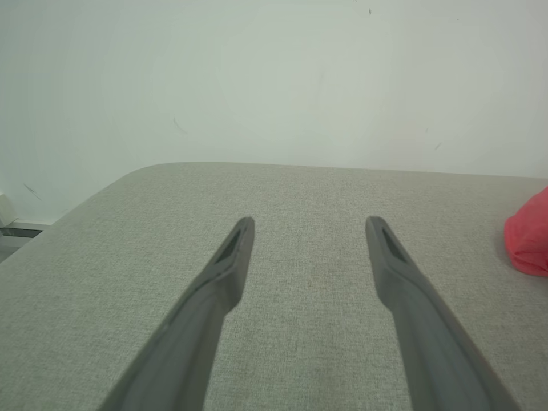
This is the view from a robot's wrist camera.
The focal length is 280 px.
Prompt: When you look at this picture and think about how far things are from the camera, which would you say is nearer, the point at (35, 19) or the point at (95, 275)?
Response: point at (95, 275)

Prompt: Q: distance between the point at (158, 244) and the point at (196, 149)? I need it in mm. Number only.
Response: 416

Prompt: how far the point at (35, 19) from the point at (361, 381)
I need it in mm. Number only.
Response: 846

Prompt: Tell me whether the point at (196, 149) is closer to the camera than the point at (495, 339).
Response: No.

